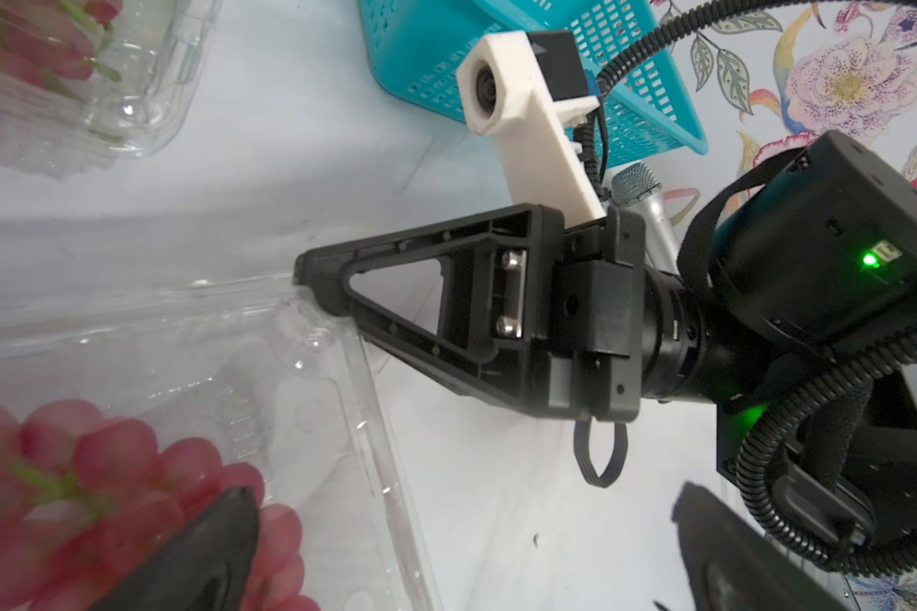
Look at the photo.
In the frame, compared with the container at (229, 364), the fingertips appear lower.
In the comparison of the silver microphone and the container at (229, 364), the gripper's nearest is the container.
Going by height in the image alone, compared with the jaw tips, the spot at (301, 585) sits lower.
